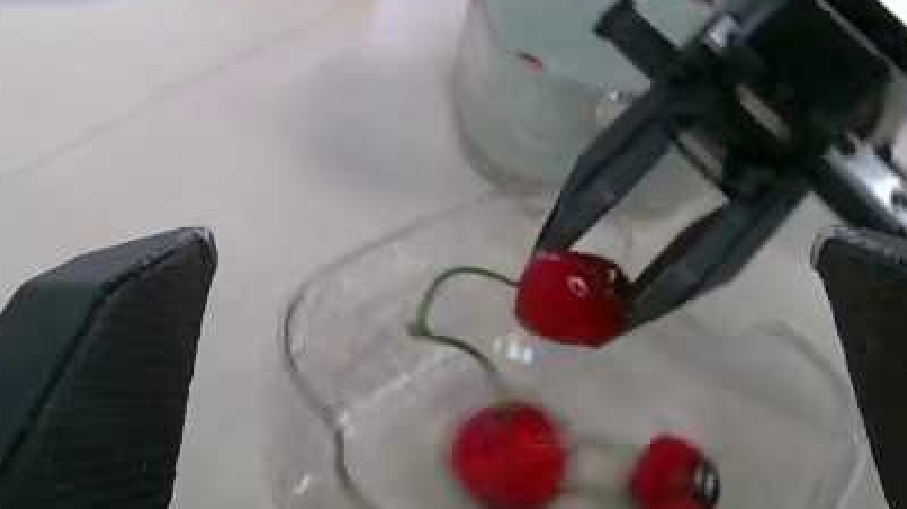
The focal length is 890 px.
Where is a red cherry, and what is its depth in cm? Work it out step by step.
Position in the image: (512, 456)
Edge pixels: (470, 418), (553, 501)
Size in pixels = sqrt((553 - 470)**2 + (501 - 418)**2) = 117 px
Actual size ~ 3.8 cm
Depth = focal length * actual size / size in pixels = 890 * 3.8 / 117 = 28.9 cm
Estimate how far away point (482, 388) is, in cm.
34.2
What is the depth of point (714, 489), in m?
0.299
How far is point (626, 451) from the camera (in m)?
0.332
